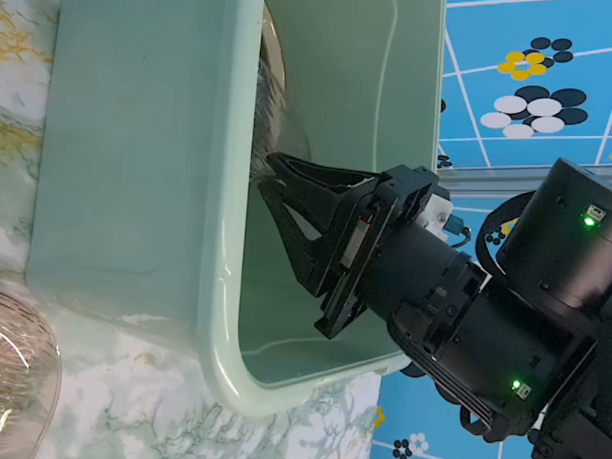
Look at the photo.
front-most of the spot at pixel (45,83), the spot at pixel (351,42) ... The spot at pixel (45,83).
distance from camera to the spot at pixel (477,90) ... 65.5 cm.
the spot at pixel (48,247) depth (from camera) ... 31.0 cm.
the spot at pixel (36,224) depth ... 32.4 cm.
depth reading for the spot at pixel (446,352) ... 26.8 cm.
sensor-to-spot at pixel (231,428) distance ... 50.5 cm.
